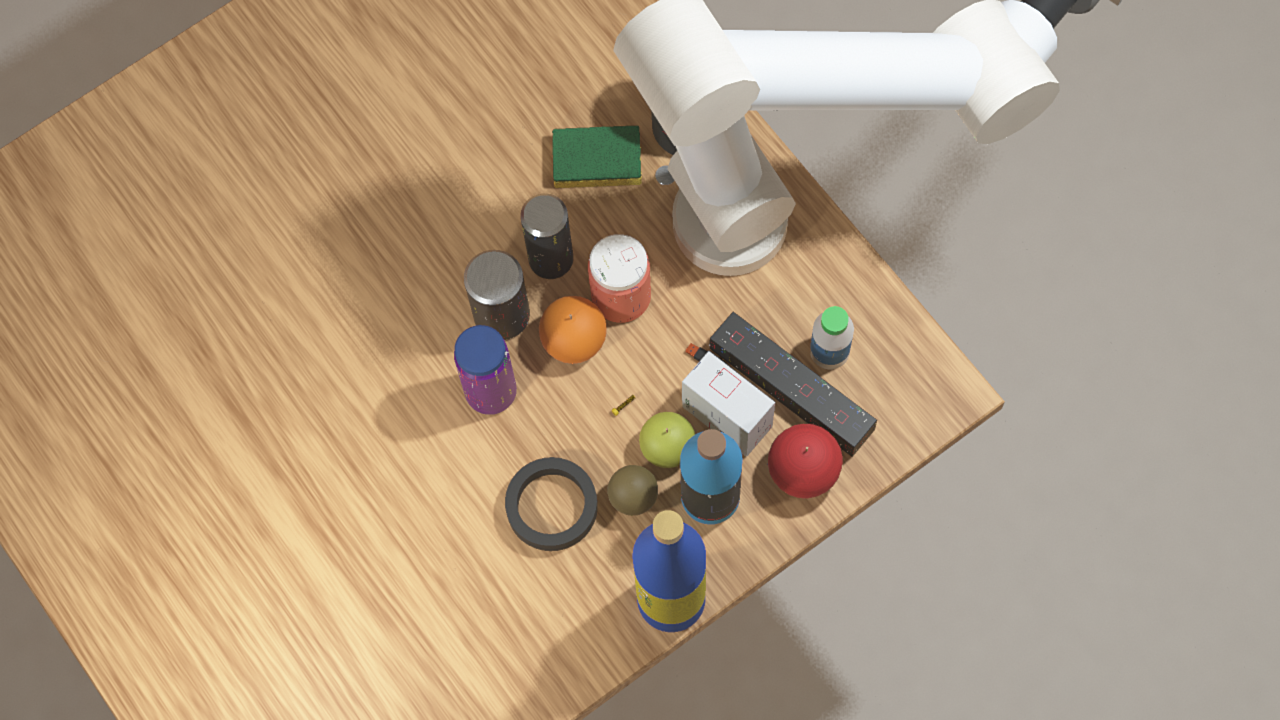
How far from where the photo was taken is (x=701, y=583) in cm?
230.4

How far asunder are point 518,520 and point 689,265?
37.0cm

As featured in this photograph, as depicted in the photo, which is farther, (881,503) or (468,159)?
(881,503)

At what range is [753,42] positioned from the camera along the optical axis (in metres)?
2.165

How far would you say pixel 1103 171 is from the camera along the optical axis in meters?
3.600

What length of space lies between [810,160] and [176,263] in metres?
1.331

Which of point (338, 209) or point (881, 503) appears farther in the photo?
point (881, 503)

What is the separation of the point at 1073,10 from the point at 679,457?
0.650 meters

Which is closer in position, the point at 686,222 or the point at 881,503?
the point at 686,222

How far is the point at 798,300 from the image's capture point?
8.408 feet

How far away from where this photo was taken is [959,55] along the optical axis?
7.395 ft

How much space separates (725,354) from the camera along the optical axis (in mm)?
2519

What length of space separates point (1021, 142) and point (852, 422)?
1288 mm

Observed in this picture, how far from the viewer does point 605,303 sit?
8.223 ft

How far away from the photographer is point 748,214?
2439 millimetres

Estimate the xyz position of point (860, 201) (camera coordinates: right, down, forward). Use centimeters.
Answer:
(36.0, -25.8, 359.2)

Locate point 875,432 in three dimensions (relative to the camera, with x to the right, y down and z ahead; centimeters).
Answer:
(26.8, 8.2, 250.5)

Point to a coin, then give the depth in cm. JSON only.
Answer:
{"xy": [664, 176], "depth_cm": 261.9}
